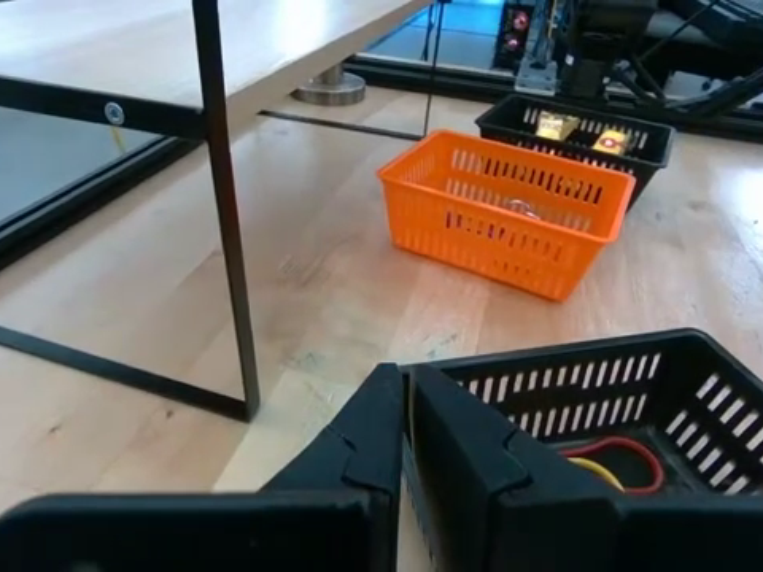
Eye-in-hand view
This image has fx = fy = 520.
> Grasp planning: width of the orange bin seen at (544, 200)?
Options: 115.9 cm | 14.4 cm | 57.9 cm | 28.9 cm
14.4 cm
> The orange bin seen at (544, 200) — depth?
Options: 40.4 cm | 107.0 cm | 65.8 cm
40.4 cm
